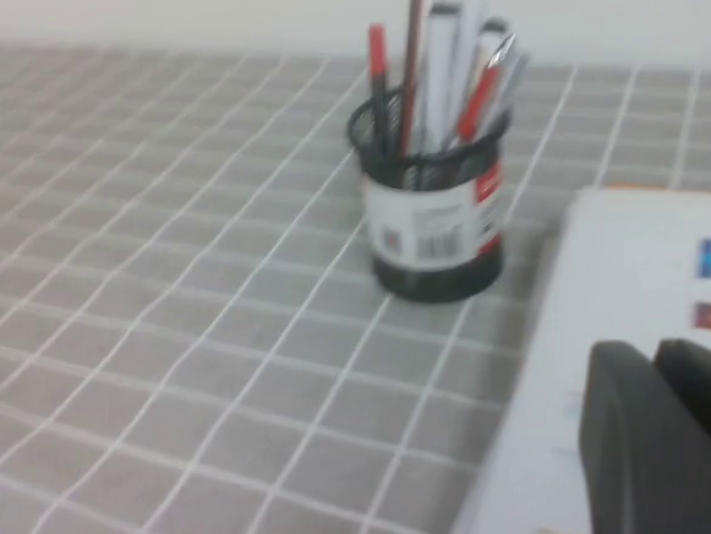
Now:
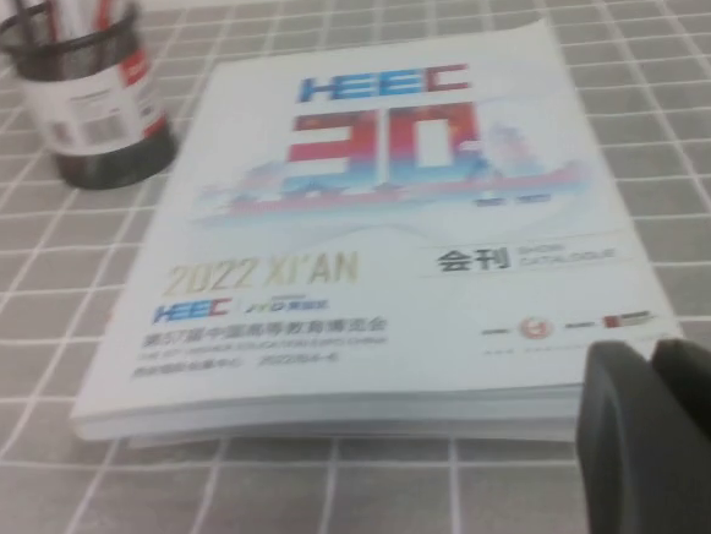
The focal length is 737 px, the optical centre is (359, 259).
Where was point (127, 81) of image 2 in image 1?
[478, 198]
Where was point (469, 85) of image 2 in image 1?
out of view
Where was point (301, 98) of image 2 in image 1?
[700, 271]
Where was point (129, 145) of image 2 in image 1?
[459, 263]
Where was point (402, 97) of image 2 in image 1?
out of view
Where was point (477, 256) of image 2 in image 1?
out of view
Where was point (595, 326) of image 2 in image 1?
out of view
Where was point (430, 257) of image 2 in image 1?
out of view
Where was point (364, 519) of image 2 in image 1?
out of view
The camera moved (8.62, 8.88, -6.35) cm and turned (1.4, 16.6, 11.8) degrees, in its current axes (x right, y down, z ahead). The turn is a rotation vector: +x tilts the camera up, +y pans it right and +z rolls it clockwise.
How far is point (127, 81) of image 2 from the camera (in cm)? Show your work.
In image 1: (478, 198)
Lens distortion: small
Corrected for the turn = (478, 198) rotated by (-1.4, -16.6, -11.8) degrees = (251, 215)
Shift in y = 215 - 81 = 134 px
Pixels from centre = 215 - 259 = -44 px
Depth = (focal length * move down - pixels from centre * move ahead) / shift = (737 * 8.88 - (-44) * (-6.35)) / 134 = (6544.56 - 279.4) / 134 = 6265.16 / 134 = 46.8 cm
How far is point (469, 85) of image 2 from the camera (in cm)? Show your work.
In image 1: out of view, so can't triangulate
Depth by eye ≈ 42.2 cm
